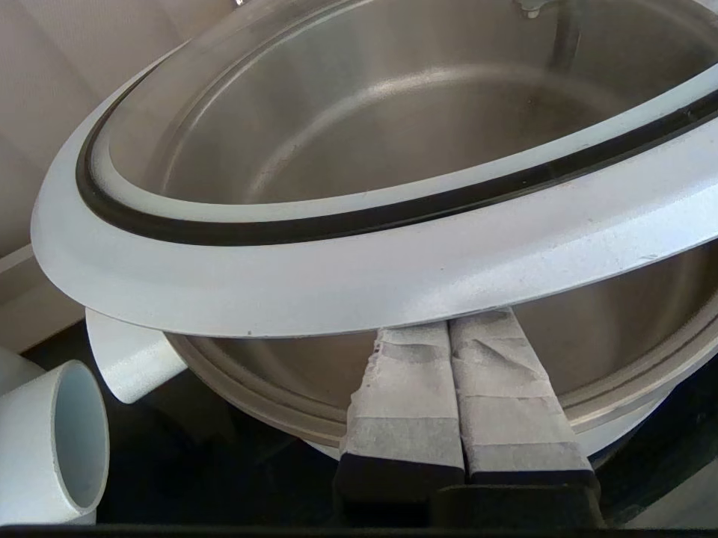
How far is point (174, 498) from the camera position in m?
0.295

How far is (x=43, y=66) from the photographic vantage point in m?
0.366

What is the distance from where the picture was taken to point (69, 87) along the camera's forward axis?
1.257 ft

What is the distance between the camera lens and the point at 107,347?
253 mm

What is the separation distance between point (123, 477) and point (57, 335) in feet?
0.467

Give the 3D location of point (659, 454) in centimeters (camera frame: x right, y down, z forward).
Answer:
(16.4, 10.2, 25.1)

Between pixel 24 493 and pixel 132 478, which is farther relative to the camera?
pixel 132 478

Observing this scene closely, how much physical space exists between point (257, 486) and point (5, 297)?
0.946 feet

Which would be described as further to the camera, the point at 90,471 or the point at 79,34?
the point at 79,34

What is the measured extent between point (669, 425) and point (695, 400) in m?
0.022

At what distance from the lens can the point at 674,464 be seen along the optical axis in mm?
246

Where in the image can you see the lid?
[443,253]

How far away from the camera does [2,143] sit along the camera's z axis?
387 mm

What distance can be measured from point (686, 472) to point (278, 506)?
22.4cm

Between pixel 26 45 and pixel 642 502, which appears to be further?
pixel 26 45

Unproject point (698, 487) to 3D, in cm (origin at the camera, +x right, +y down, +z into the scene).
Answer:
(17.7, 11.5, 23.8)

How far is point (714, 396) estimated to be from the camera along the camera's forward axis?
0.259 metres

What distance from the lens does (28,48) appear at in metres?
0.355
